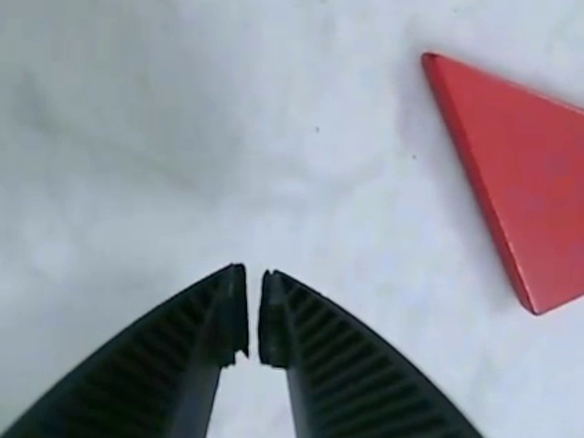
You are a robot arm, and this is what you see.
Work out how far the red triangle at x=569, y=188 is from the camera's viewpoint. around 15.6 cm
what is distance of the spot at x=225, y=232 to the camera around 15.4 cm
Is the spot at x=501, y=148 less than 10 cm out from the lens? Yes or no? no
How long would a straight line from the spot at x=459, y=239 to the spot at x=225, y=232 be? around 5.9 cm
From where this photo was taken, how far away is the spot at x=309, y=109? around 15.0 cm
